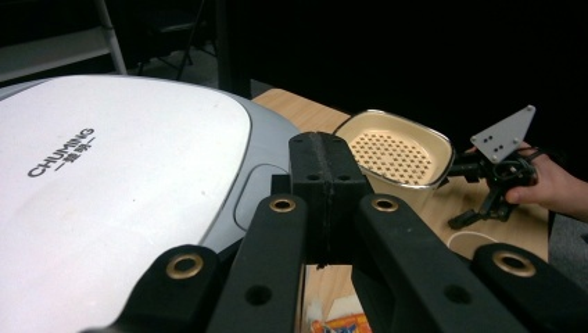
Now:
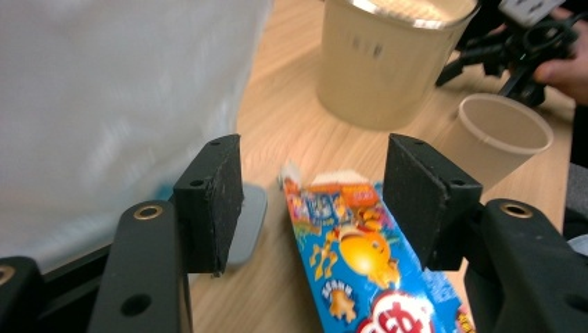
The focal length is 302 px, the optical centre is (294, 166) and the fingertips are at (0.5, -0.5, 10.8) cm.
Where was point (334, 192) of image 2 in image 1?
[351, 324]
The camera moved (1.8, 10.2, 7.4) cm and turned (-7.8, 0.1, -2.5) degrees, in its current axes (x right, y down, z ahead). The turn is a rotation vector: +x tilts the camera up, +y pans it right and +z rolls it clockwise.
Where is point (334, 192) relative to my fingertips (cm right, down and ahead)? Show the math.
Match in image 1: (351, 324)
Lens distortion: small
With the camera's turn undone = (351, 324) rotated by (7.8, -0.1, 2.5) degrees = (341, 277)
Parallax in y = 277 - 192 = 85 px
Pixels from centre = 277 - 166 = 111 px
Depth = (focal length * move down - pixels from centre * move ahead) / parallax = (302 * 10.2 - 111 * 7.4) / 85 = (3080.4 - 821.4) / 85 = 2259 / 85 = 26.6 cm
Right of the camera = (x - centre x) * depth / focal length = (334 - 294) * 26.6 / 302 = 3.5 cm
Down from the camera = (y - centre y) * depth / focal length = (192 - 166) * 26.6 / 302 = 2.3 cm
Offset = (right, down, depth) - fingertips = (3.5, 2.3, 26.6) - (0.5, -0.5, 10.8) = (3.0, 2.8, 15.8) cm
Between the fingers? no
